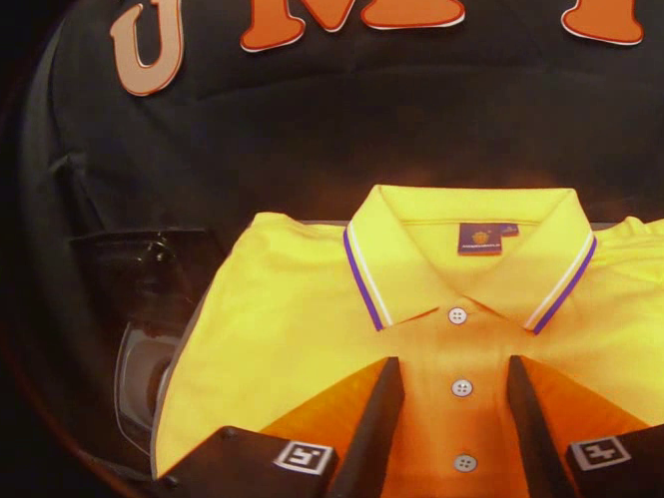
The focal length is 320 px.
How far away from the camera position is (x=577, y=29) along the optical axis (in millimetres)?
278

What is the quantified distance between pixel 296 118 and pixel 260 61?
0.511 feet

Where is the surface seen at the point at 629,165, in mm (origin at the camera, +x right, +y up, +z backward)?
(572, 195, -411)

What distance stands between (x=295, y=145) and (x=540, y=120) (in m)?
0.473

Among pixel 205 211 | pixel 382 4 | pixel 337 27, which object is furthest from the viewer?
pixel 205 211

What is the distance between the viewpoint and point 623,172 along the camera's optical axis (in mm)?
428

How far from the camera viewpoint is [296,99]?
542 millimetres

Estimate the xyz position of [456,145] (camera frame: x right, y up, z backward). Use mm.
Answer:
(217, 219, -525)

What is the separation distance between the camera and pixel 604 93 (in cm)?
33.9

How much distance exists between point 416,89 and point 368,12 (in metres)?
0.185

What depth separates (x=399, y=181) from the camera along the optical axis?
24.33 inches

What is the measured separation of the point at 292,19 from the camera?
0.419 meters

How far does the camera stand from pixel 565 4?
252 millimetres

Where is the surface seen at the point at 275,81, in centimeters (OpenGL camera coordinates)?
(-13.8, 34.3, -52.3)

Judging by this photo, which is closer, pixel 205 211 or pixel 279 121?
pixel 279 121

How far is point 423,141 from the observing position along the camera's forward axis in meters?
0.539

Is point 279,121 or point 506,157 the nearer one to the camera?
point 506,157

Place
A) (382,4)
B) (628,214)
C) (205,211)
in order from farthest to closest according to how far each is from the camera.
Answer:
(205,211) → (628,214) → (382,4)

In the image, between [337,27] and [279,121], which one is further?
[279,121]

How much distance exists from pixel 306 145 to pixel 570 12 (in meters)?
0.561

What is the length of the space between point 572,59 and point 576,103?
98 millimetres

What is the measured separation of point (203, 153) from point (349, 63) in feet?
1.368

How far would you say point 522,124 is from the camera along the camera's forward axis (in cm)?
45.0
